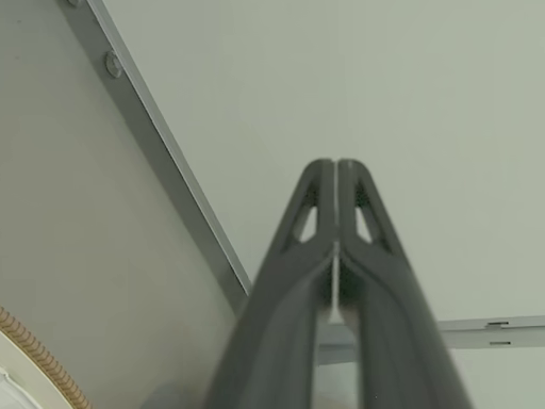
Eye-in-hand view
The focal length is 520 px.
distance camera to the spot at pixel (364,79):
0.624m
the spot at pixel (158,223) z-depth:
0.848m
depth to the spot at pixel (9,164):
0.609m
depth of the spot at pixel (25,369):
0.456m
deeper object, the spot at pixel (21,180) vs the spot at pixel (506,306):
The spot at pixel (506,306)
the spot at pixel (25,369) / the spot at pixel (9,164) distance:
0.255m
